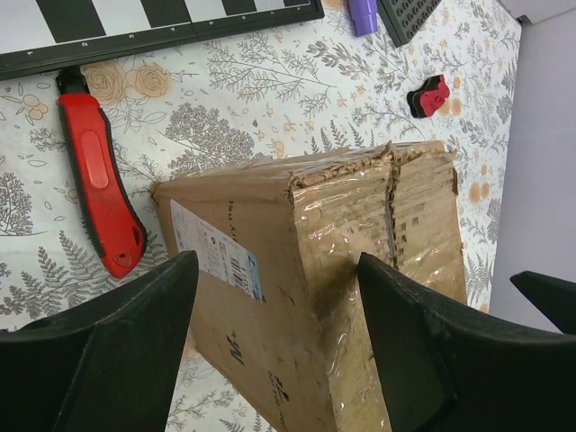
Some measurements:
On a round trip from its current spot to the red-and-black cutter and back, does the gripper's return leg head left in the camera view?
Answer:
No
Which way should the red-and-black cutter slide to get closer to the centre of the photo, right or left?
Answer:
Right
